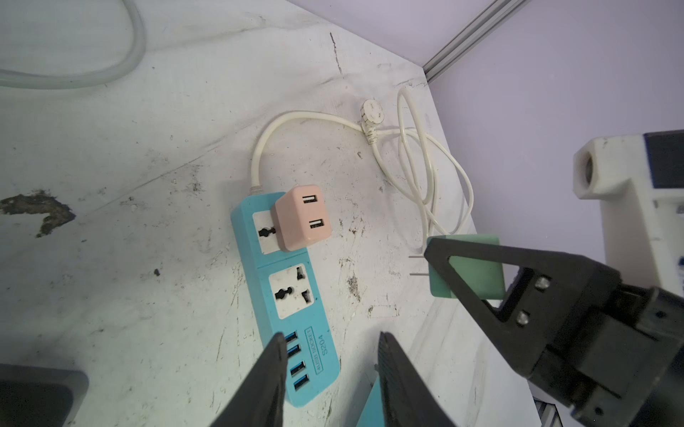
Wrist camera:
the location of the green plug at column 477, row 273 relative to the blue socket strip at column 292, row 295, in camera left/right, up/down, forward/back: 5.1 inches right, 1.1 inches up and 1.6 inches back
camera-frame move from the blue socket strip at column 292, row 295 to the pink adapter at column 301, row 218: 0.5 inches right, 2.4 inches up and 1.1 inches back
